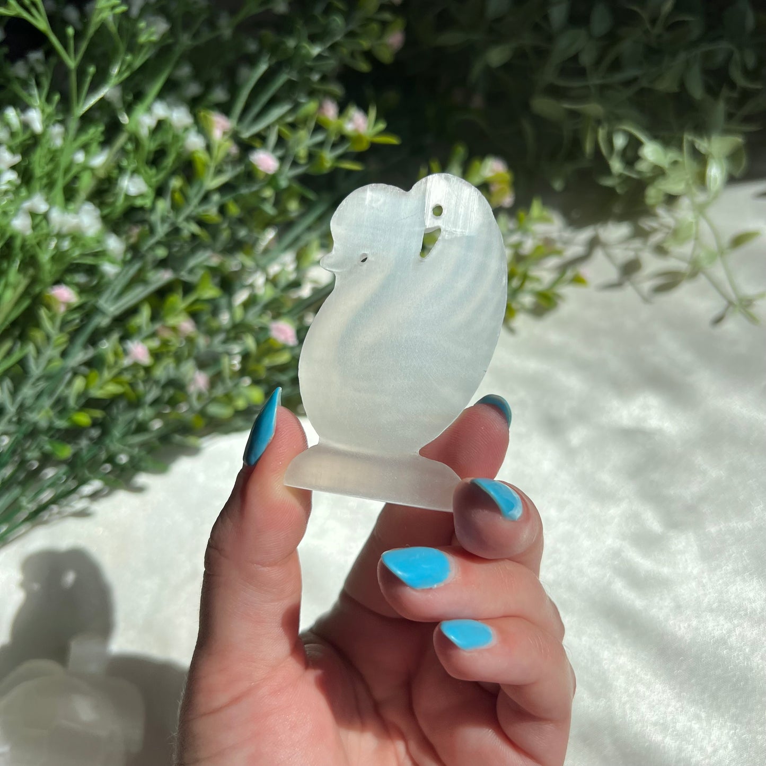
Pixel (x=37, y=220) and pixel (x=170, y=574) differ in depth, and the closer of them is pixel (x=37, y=220).
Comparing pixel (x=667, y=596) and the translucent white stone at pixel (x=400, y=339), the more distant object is pixel (x=667, y=596).
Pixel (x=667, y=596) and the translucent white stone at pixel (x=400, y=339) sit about 16.3 cm from each other.
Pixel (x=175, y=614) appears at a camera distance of 35.5 cm.
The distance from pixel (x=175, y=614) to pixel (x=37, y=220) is 13.1 cm.
